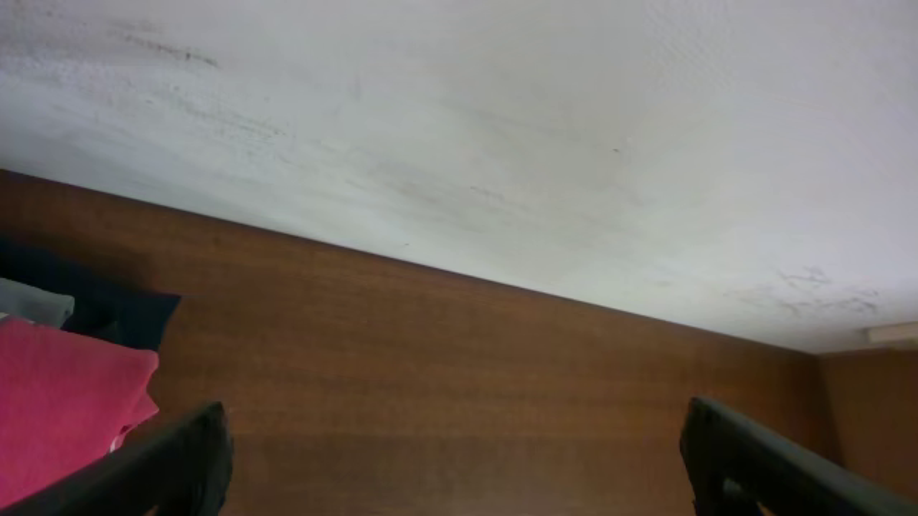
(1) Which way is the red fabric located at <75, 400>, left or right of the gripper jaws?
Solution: left
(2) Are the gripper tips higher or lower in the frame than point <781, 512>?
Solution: higher
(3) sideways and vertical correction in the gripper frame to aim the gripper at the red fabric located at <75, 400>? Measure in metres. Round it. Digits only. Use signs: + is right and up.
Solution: (-0.14, -0.05)
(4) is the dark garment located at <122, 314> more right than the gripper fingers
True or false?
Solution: false
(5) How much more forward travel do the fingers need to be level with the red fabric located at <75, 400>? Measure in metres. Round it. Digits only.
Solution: 0.05
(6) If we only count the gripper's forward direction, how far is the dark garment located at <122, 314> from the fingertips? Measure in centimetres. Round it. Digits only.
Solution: 15
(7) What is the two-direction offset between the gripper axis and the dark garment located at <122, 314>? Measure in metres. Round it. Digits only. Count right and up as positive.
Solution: (-0.20, -0.07)
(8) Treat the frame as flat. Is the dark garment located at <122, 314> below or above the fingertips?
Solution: above
